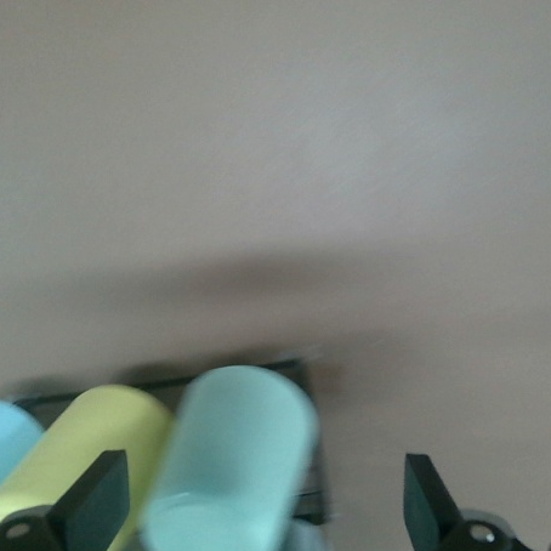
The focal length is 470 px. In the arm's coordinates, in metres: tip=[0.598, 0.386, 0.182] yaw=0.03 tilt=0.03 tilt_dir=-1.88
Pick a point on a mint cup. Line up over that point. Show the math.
Mint cup: at (216, 518)
Spot straight below the gripper: (282, 375)
Offset right in the image ≈ -0.024 m
Offset up in the image ≈ -0.036 m
Image right, in the arm's axes = (cos(yaw), sin(yaw)) = (cos(0.03), sin(0.03)) = (1.000, 0.030)
Image up, in the arm's axes = (-sin(yaw), cos(yaw)) = (-0.030, 1.000)
Move = offset right · image right + offset up · image up = -0.024 · (1.000, 0.030) + (-0.036) · (-0.030, 1.000) = (-0.023, -0.037) m
Target = tip + move = (0.598, 0.386) + (-0.023, -0.037) = (0.575, 0.349) m
Length of the move = √((-0.023)² + (-0.037)²) = 0.044 m
Lined up before the move (within 0.02 m)? 0.044 ≥ 0.02, so no
